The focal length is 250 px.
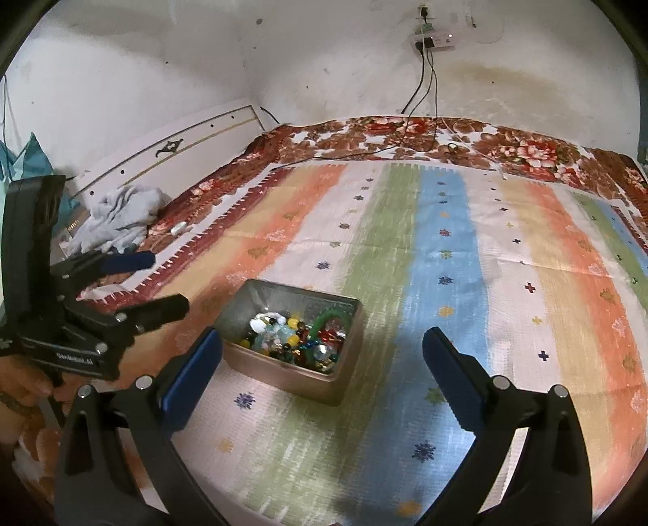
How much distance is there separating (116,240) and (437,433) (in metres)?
0.778

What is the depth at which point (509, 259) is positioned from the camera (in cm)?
32.5

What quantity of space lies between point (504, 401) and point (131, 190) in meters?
0.896

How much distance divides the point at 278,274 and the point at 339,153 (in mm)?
617

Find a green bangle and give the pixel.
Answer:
(324,320)

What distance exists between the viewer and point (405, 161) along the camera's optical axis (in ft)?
2.295

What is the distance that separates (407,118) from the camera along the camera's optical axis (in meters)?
0.931

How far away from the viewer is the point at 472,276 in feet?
1.043

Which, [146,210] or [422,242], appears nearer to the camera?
[422,242]

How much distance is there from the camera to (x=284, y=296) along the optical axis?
0.288 metres

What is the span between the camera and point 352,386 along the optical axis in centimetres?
23.5

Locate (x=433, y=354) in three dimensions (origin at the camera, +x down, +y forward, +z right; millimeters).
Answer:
(42, 99, 50)

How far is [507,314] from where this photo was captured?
253 mm

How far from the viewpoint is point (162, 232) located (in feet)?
1.910

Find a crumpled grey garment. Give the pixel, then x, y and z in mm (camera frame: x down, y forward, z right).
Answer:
(118, 215), at (-135, 525, -595)

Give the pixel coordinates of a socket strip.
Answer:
(431,41)

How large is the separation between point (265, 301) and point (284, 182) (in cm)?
50.7

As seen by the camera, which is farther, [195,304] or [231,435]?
[195,304]

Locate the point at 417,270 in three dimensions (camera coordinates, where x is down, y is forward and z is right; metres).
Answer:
(0.013, 0.352, 0.140)

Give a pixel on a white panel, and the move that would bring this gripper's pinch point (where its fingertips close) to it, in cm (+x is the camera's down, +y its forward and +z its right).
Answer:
(170, 150), offset (-50.0, 68.4, -63.8)

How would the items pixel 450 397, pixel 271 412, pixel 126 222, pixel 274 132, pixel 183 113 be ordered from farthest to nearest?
1. pixel 274 132
2. pixel 183 113
3. pixel 126 222
4. pixel 271 412
5. pixel 450 397
